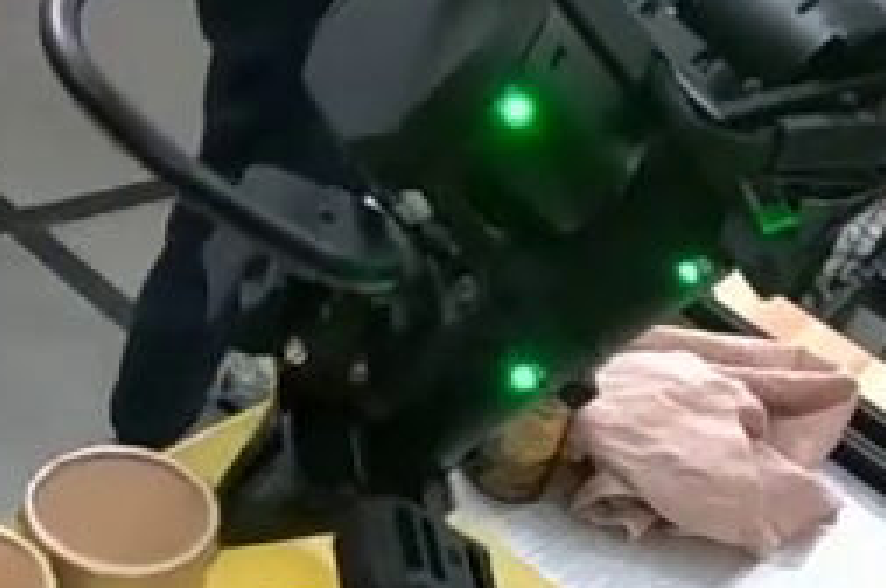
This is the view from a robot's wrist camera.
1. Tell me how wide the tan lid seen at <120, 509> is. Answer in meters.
0.056 m
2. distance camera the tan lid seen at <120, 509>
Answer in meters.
0.364 m
